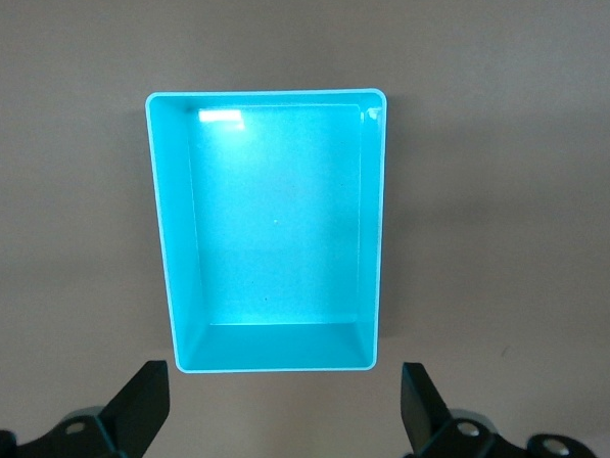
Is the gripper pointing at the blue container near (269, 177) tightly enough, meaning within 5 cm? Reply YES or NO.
NO.

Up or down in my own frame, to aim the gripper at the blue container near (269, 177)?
Up.

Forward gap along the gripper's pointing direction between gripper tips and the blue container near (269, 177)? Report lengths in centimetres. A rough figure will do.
36 cm.

